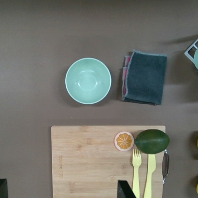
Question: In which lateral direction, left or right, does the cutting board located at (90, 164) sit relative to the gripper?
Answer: right

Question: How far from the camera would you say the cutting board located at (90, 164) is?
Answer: 21.6 inches

